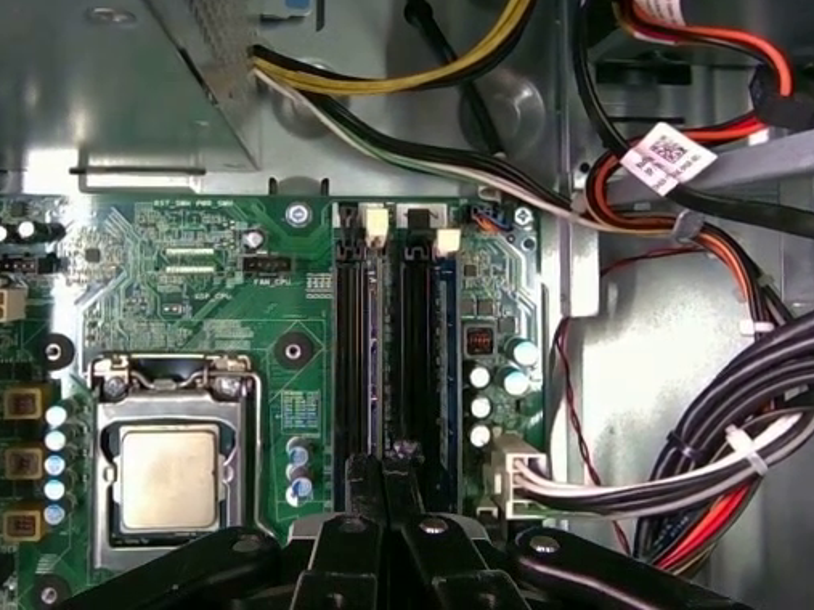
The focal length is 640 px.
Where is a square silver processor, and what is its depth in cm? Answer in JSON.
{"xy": [170, 464], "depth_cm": 19.3}
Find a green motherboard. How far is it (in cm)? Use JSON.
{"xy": [81, 384], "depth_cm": 19.8}
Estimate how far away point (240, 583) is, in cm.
9.2
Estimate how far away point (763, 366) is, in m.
0.154
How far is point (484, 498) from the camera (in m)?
0.193
